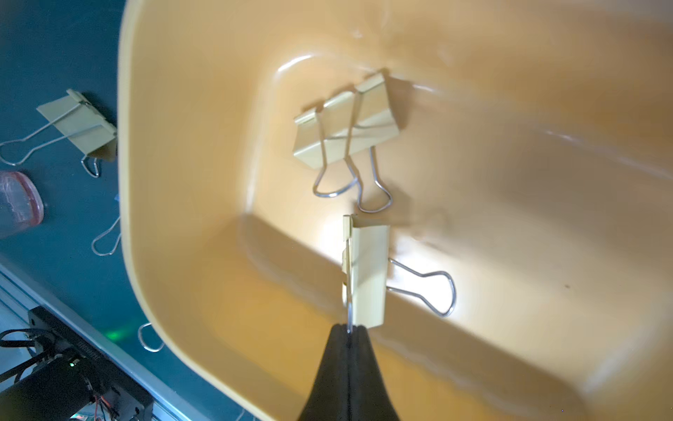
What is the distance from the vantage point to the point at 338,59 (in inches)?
4.64

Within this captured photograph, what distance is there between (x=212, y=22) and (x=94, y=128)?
0.575ft

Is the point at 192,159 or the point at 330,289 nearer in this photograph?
the point at 192,159

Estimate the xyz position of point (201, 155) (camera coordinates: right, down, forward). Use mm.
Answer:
(-67, -22, 112)

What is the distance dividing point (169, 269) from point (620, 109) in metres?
0.207

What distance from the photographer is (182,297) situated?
0.390 feet

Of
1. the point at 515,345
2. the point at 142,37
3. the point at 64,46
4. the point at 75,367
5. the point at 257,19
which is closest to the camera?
the point at 142,37

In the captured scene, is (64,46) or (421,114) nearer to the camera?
(421,114)

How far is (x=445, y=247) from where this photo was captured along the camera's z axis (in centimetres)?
12.7

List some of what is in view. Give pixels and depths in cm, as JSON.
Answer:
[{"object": "storage box", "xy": [174, 226], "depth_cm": 11.4}, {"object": "yellow binder clip", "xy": [367, 273], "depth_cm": 11.8}]

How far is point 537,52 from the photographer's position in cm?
9.6

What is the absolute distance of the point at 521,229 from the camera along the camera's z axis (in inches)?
4.49

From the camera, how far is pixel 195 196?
11.8 cm

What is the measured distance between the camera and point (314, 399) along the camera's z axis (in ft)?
0.198

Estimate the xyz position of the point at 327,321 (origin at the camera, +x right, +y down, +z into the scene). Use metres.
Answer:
(-0.009, 0.067, 0.147)

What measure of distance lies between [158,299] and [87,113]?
6.73 inches

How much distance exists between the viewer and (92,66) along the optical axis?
18.2 centimetres

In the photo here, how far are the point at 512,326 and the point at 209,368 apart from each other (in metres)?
0.154
